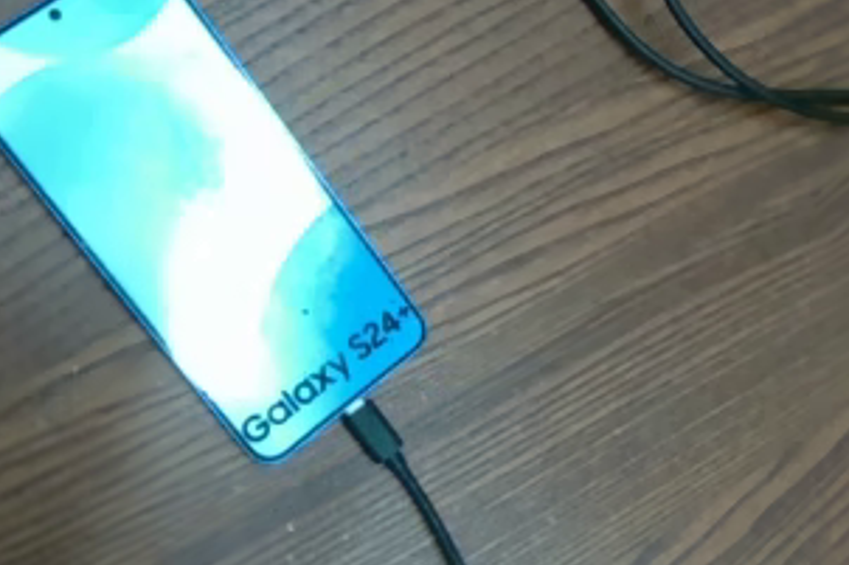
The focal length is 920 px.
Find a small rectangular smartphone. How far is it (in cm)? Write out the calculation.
Position in the image: (108, 91)
Endpoints: (43, 4), (348, 404)
Apparent size = sqrt((348 - 43)^2 + (404 - 4)^2) = 503 px
Actual size: about 15.6 cm
Distance from the camera = focal length * actual size / apparent size = 920 * 15.6 / 503 = 28.5 cm
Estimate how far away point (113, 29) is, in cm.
28.2
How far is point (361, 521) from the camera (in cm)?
32.2
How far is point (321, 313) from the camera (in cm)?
30.6
